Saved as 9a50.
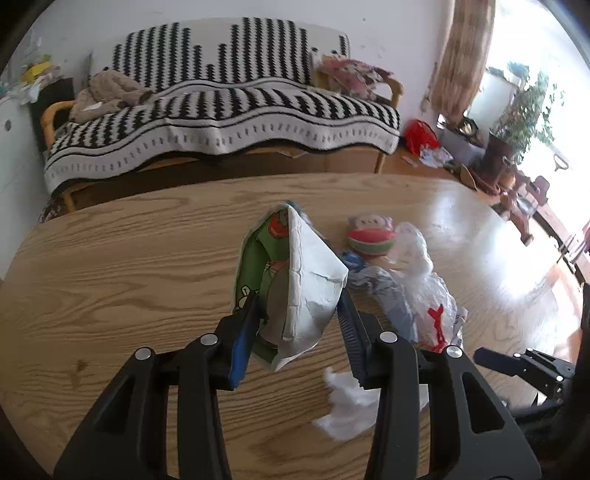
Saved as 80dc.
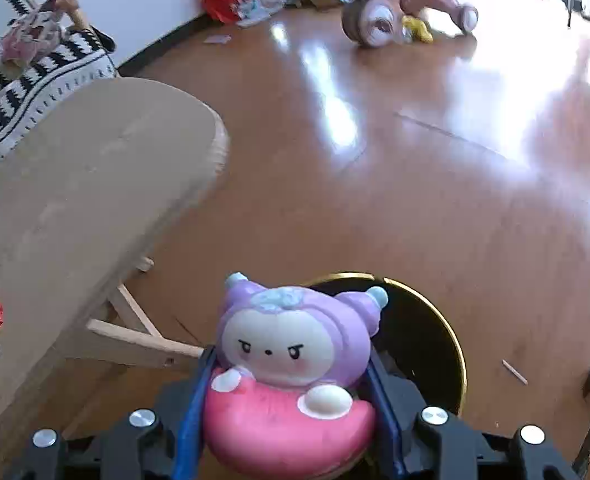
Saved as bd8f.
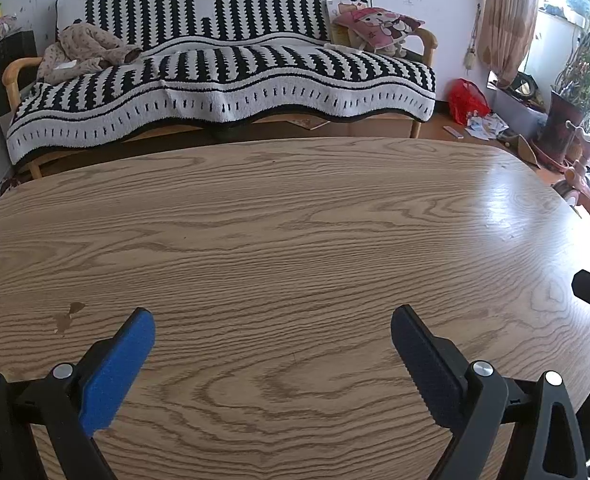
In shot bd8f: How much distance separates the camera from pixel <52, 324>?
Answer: 20.3 centimeters
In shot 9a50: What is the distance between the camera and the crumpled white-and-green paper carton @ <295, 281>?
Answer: 9.1 centimeters
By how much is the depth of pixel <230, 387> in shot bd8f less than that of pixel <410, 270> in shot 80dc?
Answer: 44.3 centimeters
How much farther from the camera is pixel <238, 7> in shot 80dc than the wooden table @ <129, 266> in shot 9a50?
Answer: 154.1 centimeters
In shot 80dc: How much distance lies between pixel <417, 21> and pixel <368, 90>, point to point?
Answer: 58.3 centimeters
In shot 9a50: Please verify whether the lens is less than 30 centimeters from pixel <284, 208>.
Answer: yes
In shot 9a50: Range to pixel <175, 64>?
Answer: 79.7 centimeters
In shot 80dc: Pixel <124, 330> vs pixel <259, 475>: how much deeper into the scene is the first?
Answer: 28.1 centimeters
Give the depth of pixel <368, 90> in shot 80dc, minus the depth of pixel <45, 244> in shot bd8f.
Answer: 76.5 centimeters
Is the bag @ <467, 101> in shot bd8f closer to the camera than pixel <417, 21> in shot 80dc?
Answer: no
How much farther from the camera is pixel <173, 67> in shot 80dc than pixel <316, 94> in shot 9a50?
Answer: 73.1 centimeters
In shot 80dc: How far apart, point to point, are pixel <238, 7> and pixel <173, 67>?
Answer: 64.9 centimeters
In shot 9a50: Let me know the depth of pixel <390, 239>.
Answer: 24.6 centimeters
